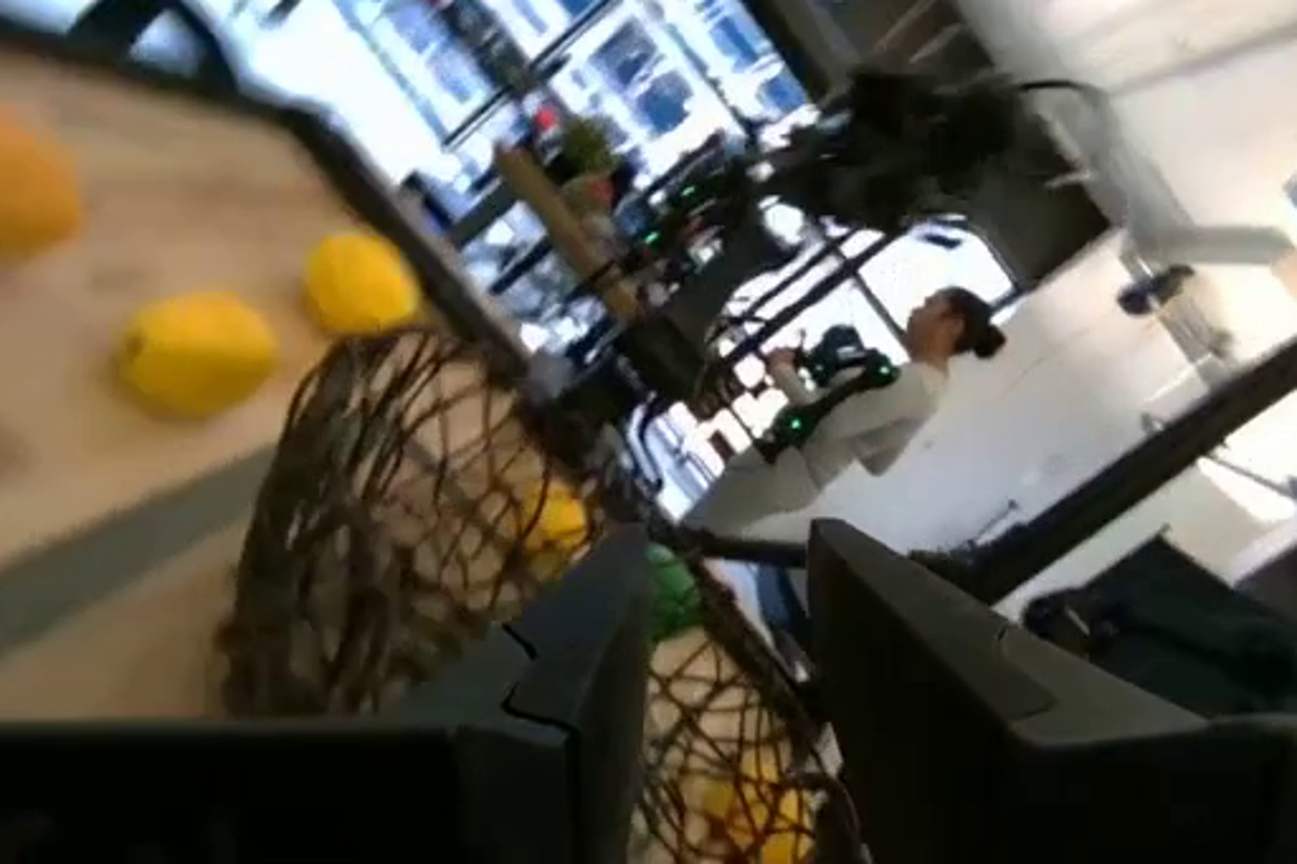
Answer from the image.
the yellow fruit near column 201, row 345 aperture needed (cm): 6
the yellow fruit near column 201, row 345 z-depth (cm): 34
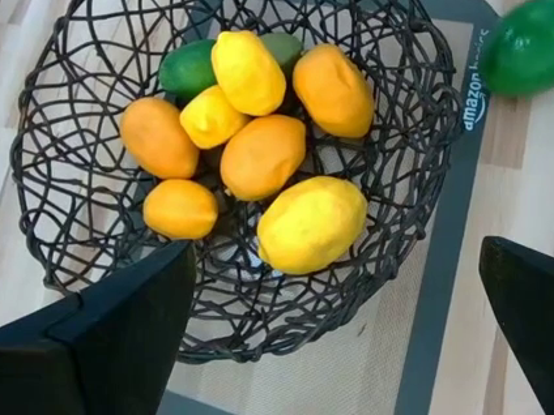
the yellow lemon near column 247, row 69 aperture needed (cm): 4
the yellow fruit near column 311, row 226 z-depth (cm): 29
